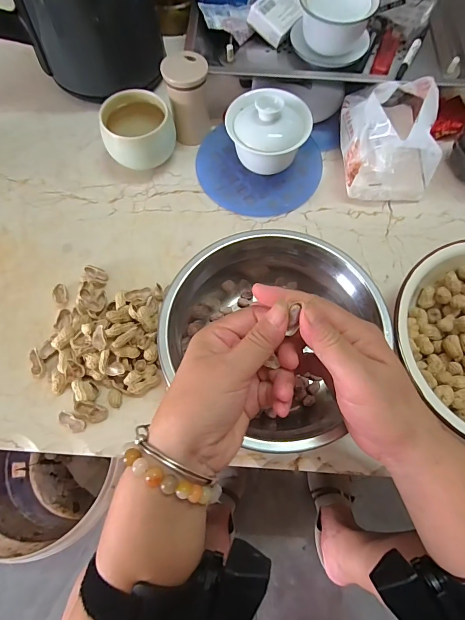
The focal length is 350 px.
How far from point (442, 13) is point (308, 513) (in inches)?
33.60

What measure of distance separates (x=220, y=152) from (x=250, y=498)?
25.85 inches

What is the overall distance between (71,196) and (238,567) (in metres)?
0.416

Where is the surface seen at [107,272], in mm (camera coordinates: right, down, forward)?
(-135, -40, 387)

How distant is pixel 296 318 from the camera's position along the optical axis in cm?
22.3

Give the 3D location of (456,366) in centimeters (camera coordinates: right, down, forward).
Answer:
(20.2, 5.1, 31.0)

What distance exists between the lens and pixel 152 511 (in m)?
0.200

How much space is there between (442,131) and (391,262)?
0.208 metres

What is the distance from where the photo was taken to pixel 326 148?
455mm

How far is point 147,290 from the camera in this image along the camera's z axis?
371mm

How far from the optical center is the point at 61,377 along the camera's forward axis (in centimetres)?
33.2

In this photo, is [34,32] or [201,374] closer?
[201,374]

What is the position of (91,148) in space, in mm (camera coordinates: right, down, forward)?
(-179, -205, 459)

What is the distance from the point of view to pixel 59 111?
485mm

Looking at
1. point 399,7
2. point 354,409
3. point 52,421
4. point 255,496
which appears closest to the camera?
point 354,409

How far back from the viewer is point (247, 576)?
21.5cm

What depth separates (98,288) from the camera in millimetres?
374

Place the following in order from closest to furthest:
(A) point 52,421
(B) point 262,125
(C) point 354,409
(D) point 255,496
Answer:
(C) point 354,409 → (A) point 52,421 → (B) point 262,125 → (D) point 255,496

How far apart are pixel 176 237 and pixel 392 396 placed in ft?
0.952

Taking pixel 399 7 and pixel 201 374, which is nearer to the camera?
pixel 201 374

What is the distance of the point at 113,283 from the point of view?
38.0 cm

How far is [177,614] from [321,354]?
0.580 ft
